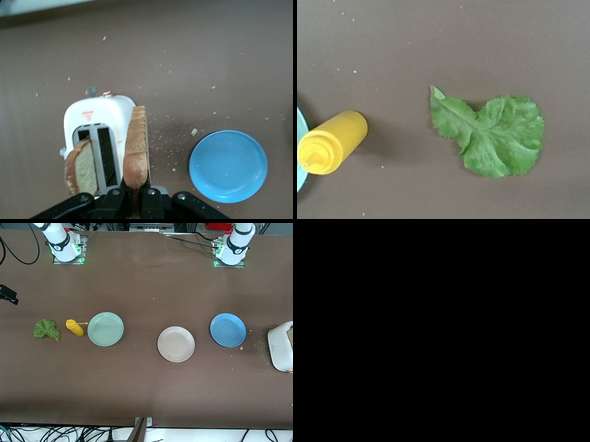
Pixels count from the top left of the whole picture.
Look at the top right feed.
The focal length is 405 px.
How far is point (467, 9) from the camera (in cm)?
52.4
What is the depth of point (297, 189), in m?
0.546
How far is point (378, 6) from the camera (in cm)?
52.5
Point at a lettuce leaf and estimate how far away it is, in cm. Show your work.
Location: (491, 135)
Edges: (435, 129), (542, 140)
Apparent span = sqrt((542 - 435)^2 + (140 - 129)^2) = 108 px
Physical span: about 14.6 cm
Distance from the camera = focal length * physical span / apparent span = 405 * 14.6 / 108 = 54.8 cm
